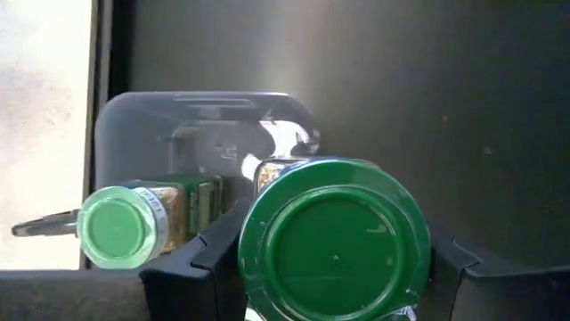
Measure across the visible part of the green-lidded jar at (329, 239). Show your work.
True size: about 4.4 cm
Edge pixels: (240, 239), (429, 239)
Size in pixels = 429 - 240 = 189 px
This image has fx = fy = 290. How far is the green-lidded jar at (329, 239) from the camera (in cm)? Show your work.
Depth = focal length * true size / size in pixels = 290 * 4.4 / 189 = 6.8 cm
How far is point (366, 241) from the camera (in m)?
0.06
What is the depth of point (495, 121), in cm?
23.2
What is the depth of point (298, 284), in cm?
6.6
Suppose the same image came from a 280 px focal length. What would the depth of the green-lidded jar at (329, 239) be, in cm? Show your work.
Depth = focal length * true size / size in pixels = 280 * 4.4 / 189 = 6.5 cm
